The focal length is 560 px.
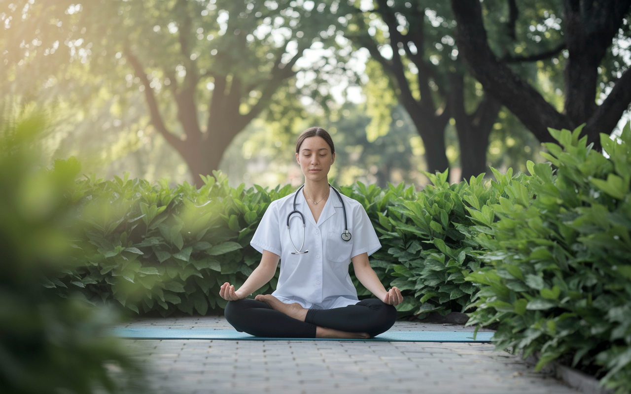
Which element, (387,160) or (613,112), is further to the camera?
(387,160)

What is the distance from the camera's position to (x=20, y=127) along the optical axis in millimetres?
1900

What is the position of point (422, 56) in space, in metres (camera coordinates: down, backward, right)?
(-4.69, -18.72, 3.56)

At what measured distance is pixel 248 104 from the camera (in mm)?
23984

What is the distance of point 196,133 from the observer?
20.0m

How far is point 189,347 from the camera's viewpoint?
3.99 metres

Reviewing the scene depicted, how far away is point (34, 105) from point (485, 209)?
3533 millimetres

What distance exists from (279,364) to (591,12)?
10.5 meters

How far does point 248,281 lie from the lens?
14.8 ft

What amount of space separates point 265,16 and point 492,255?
591 inches

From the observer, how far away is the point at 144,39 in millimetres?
17203

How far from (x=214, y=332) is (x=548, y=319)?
2681 millimetres

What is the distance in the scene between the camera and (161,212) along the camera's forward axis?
5.92 metres

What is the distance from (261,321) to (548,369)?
82.0 inches

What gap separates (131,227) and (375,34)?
745 inches

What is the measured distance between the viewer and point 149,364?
233cm

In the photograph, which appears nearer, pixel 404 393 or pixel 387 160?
pixel 404 393

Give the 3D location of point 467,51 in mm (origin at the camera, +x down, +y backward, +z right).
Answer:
(-2875, -11125, 3002)

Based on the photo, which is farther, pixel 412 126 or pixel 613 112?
pixel 412 126

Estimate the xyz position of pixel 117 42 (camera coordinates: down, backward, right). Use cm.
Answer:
(-467, -1694, -597)

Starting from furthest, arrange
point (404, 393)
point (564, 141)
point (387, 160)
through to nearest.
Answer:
point (387, 160) > point (564, 141) > point (404, 393)

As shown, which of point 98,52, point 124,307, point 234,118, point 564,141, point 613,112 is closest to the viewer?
point 564,141

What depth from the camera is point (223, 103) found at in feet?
66.0
